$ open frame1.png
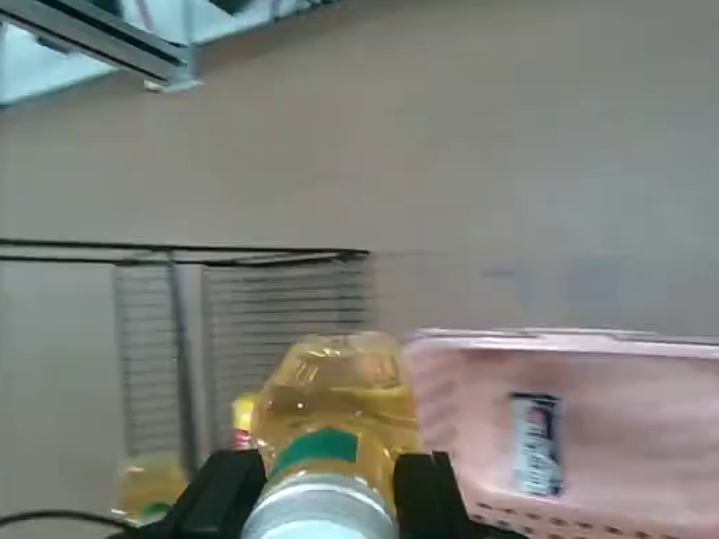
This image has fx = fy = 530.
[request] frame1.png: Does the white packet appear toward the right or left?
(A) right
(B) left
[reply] (A)
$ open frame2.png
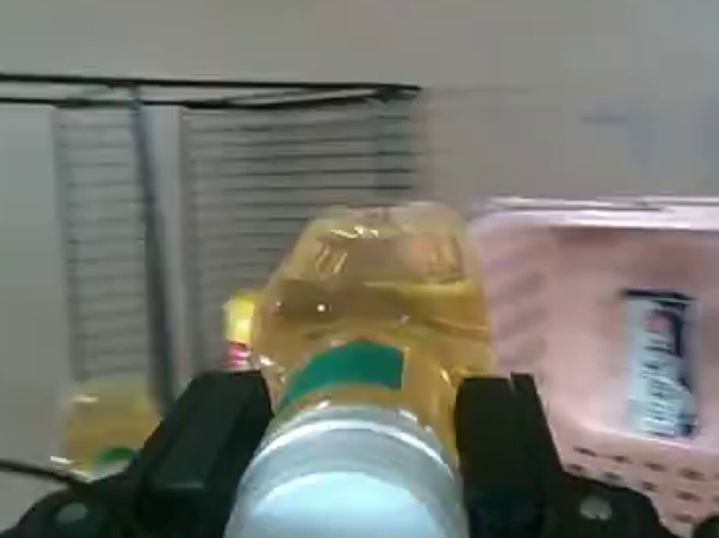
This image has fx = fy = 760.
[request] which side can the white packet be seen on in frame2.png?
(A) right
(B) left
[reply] (A)
